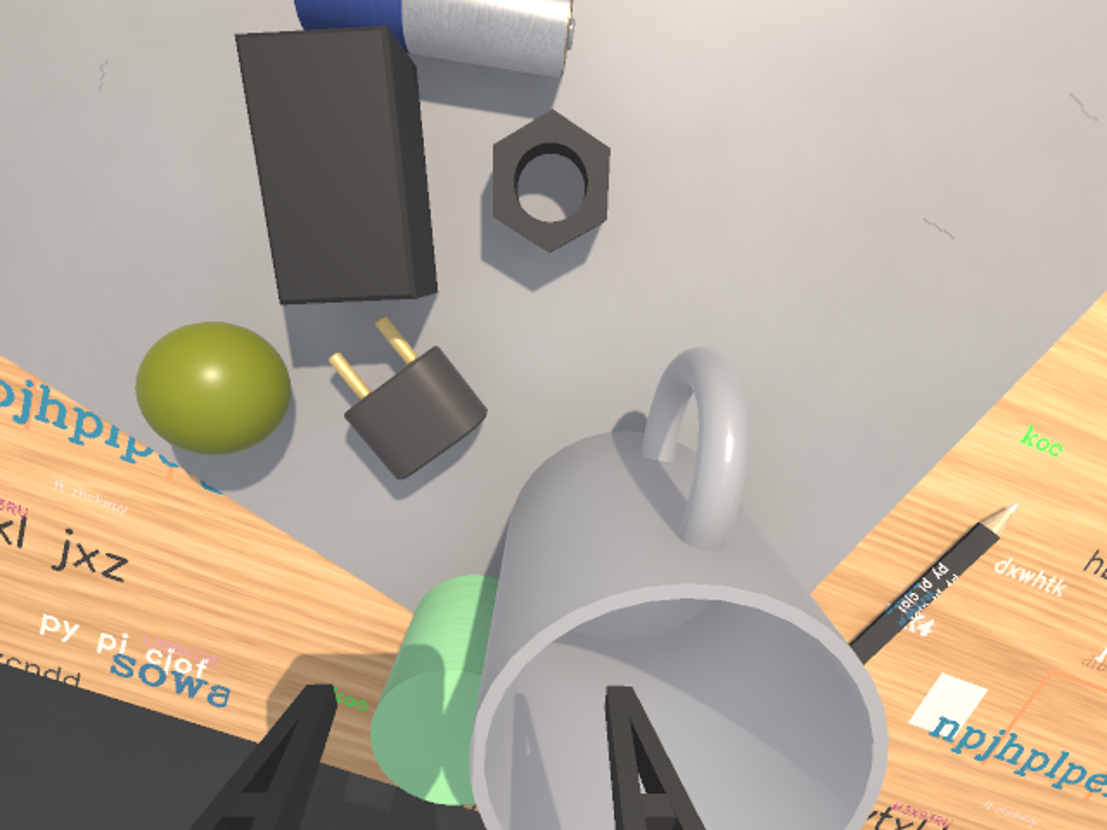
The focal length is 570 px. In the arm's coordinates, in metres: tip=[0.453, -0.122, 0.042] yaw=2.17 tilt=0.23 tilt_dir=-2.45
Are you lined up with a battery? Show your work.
Battery: at (460, 28)
Where the gripper would land: (517, 457)
Error right in the image ≈ -0.014 m
Error up in the image ≈ 0.122 m
Image right, in the arm's axes = (cos(yaw), sin(yaw)) = (cos(2.17), sin(2.17)) = (-0.564, 0.826)
Image up, in the arm's axes = (-sin(yaw), cos(yaw)) = (-0.826, -0.564)
Move = error right * image right + error up * image up = -0.014 * (-0.564, 0.826) + 0.122 * (-0.826, -0.564) = (-0.093, -0.080) m
Target = tip + move = (0.453, -0.122) + (-0.093, -0.080) = (0.360, -0.202) m
Length of the move = sqrt((-0.093)^2 + (-0.080)^2) = 0.123 m
Lined up (within 0.02 m)? 0.123 >= 0.02, so no
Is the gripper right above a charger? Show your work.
Charger: at (412, 407)
Where the gripper would land: (517, 457)
Error right in the image ≈ -0.030 m
Error up in the image ≈ 0.023 m
Image right, in the arm's axes = (cos(yaw), sin(yaw)) = (cos(2.17), sin(2.17)) = (-0.564, 0.826)
Image up, in the arm's axes = (-sin(yaw), cos(yaw)) = (-0.826, -0.564)
Move = error right * image right + error up * image up = -0.030 * (-0.564, 0.826) + 0.023 * (-0.826, -0.564) = (-0.002, -0.038) m
Target = tip + move = (0.453, -0.122) + (-0.002, -0.038) = (0.451, -0.160) m
Length of the move = sqrt((-0.002)^2 + (-0.038)^2) = 0.038 m
Lined up (within 0.02 m)? 0.038 >= 0.02, so no
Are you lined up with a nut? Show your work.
Nut: at (550, 142)
Where the gripper would land: (517, 457)
Error right in the image ≈ 0.009 m
Error up in the image ≈ 0.097 m
Image right, in the arm's axes = (cos(yaw), sin(yaw)) = (cos(2.17), sin(2.17)) = (-0.564, 0.826)
Image up, in the arm's axes = (-sin(yaw), cos(yaw)) = (-0.826, -0.564)
Move = error right * image right + error up * image up = 0.009 * (-0.564, 0.826) + 0.097 * (-0.826, -0.564) = (-0.085, -0.047) m
Target = tip + move = (0.453, -0.122) + (-0.085, -0.047) = (0.368, -0.169) m
Length of the move = sqrt((-0.085)^2 + (-0.047)^2) = 0.097 m
Lined up (within 0.02 m)? 0.097 >= 0.02, so no
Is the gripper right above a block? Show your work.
Block: at (339, 163)
Where the gripper would land: (517, 457)
Error right in the image ≈ -0.043 m
Error up in the image ≈ 0.088 m
Image right, in the arm's axes = (cos(yaw), sin(yaw)) = (cos(2.17), sin(2.17)) = (-0.564, 0.826)
Image up, in the arm's axes = (-sin(yaw), cos(yaw)) = (-0.826, -0.564)
Move = error right * image right + error up * image up = -0.043 * (-0.564, 0.826) + 0.088 * (-0.826, -0.564) = (-0.048, -0.085) m
Target = tip + move = (0.453, -0.122) + (-0.048, -0.085) = (0.405, -0.207) m
Length of the move = sqrt((-0.048)^2 + (-0.085)^2) = 0.098 m
Lined up (within 0.02 m)? 0.098 >= 0.02, so no
